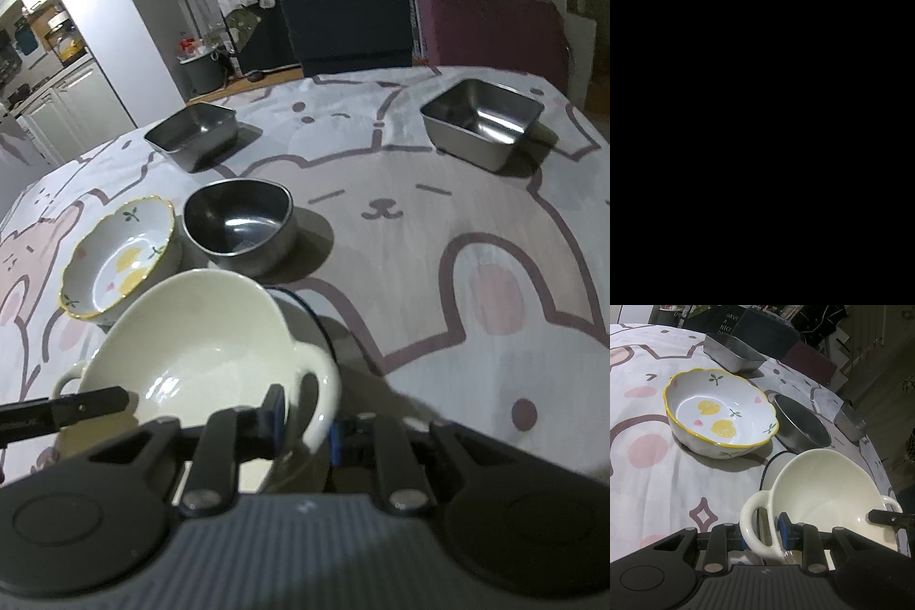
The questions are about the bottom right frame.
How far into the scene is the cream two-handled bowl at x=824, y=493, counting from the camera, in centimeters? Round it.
The camera sees the cream two-handled bowl at x=824, y=493 at a depth of 19 cm.

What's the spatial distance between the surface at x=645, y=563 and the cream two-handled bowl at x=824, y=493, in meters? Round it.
In the real scene, the surface at x=645, y=563 and the cream two-handled bowl at x=824, y=493 are separated by 0.18 m, point to point.

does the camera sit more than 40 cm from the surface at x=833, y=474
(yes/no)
No.

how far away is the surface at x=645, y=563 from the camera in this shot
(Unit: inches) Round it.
The surface at x=645, y=563 lies at roughly 2 in from the camera.

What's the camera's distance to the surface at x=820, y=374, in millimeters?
From where the picture was taken, the surface at x=820, y=374 is about 1959 mm away.

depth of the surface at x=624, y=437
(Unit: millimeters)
From where the picture was taken, the surface at x=624, y=437 is about 159 mm away.

